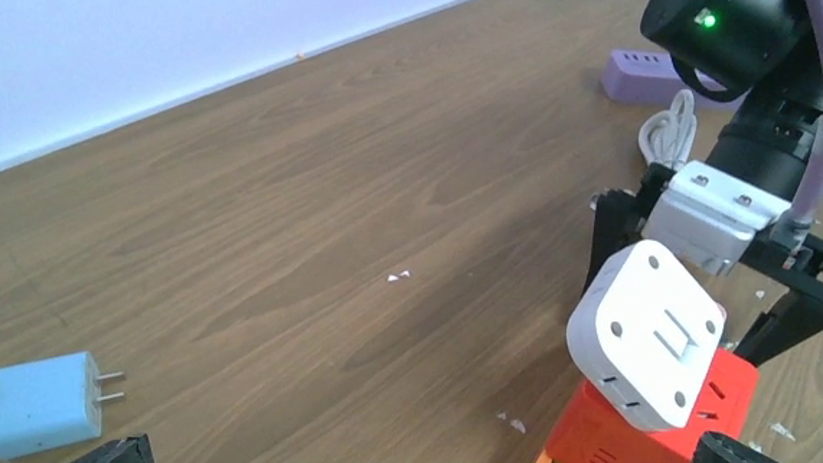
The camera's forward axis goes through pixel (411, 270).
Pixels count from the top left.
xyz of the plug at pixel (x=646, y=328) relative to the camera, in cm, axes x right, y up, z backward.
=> (8.7, -2.1, -20.8)
